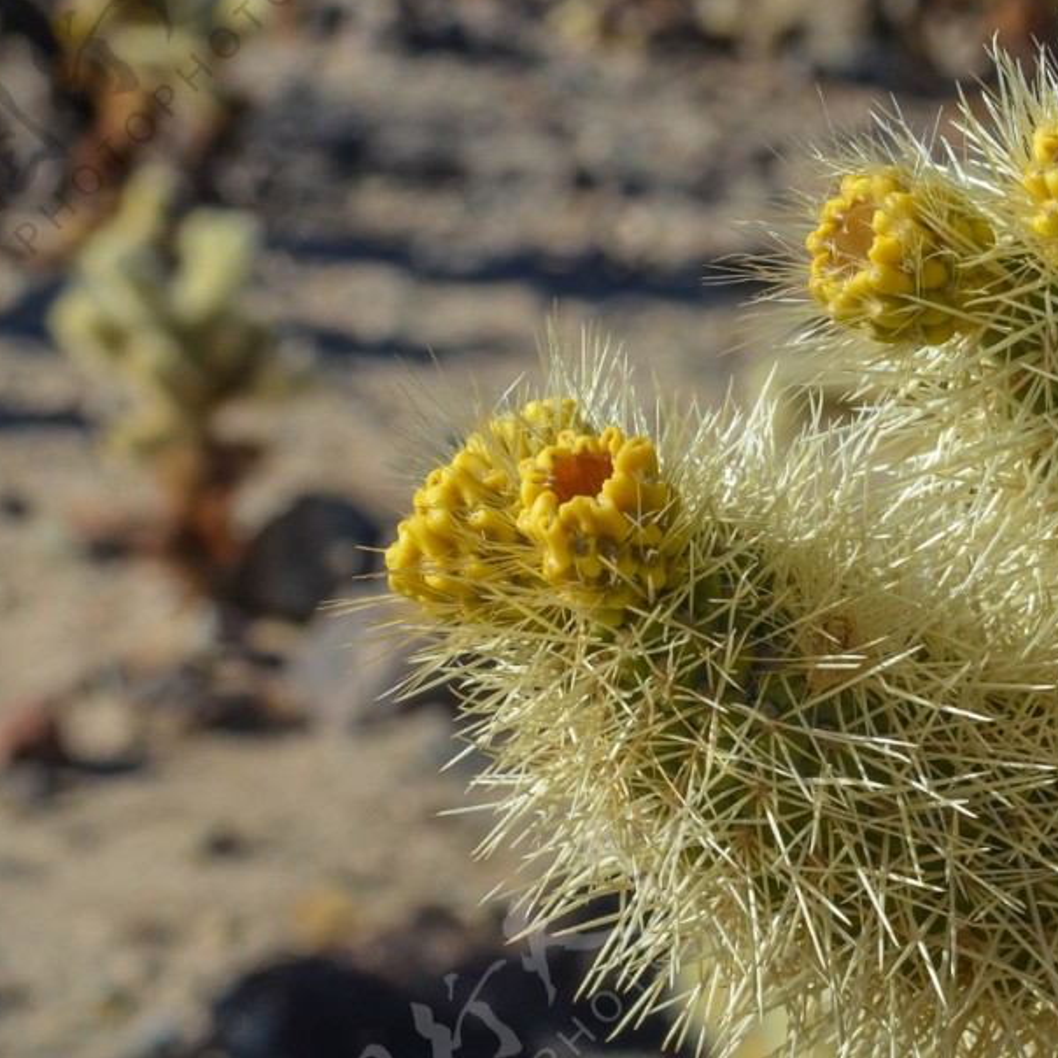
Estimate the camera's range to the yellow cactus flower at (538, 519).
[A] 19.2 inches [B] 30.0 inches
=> [A]
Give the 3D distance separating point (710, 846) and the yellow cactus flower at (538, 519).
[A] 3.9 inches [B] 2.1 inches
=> [B]
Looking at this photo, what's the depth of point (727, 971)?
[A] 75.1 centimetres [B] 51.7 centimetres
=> [B]
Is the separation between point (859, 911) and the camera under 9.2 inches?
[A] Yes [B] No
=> [B]
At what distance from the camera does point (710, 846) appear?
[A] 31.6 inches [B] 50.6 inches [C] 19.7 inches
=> [C]
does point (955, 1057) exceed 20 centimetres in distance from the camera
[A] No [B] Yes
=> [B]
